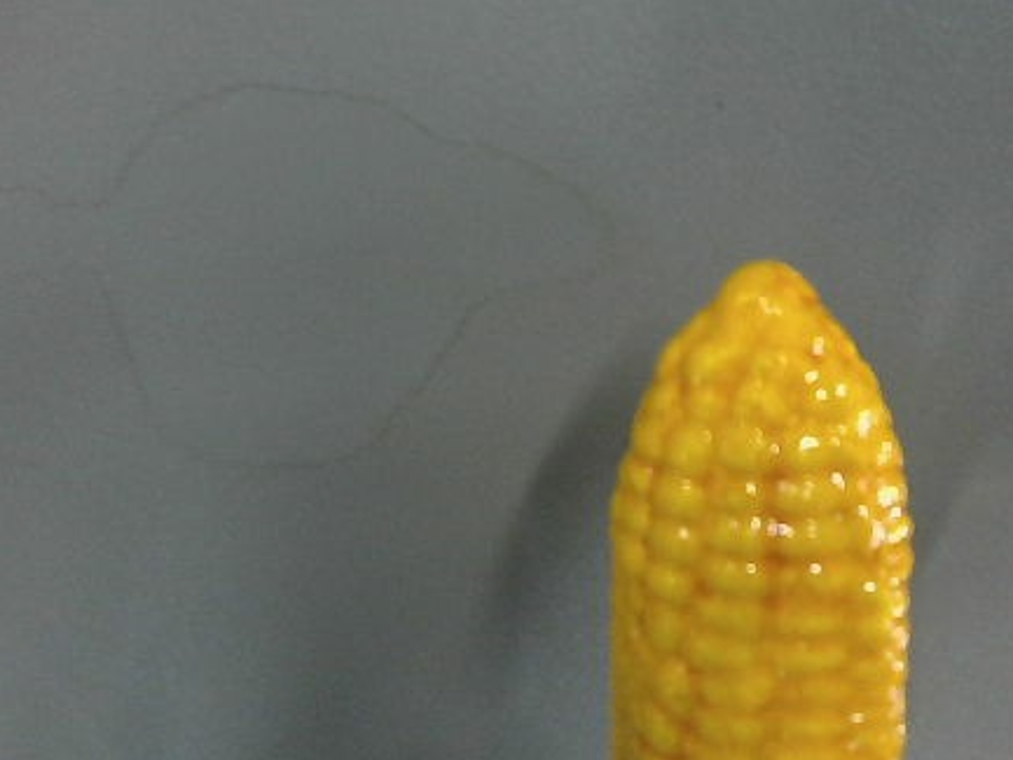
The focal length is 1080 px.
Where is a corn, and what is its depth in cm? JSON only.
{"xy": [759, 508], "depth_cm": 13.2}
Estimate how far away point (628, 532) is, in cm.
14.3
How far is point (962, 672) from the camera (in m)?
0.197
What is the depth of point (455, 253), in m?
0.183
